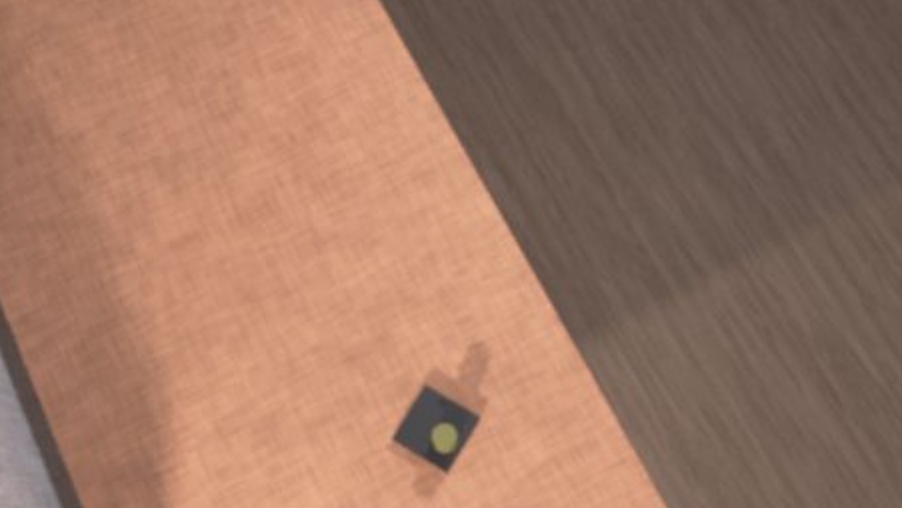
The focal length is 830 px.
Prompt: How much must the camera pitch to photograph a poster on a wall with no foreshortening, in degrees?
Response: 70

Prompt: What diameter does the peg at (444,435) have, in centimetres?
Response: 3.2

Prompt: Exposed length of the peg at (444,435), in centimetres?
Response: 5.3

